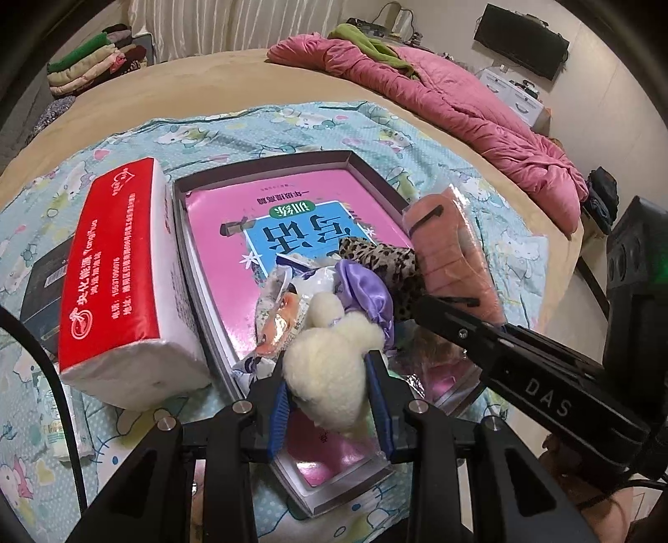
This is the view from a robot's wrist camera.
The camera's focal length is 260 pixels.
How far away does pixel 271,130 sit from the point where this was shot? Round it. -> 14 in
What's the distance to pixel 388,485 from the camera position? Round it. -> 6 in
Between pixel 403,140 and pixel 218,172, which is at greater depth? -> pixel 403,140
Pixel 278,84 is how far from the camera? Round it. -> 21 in
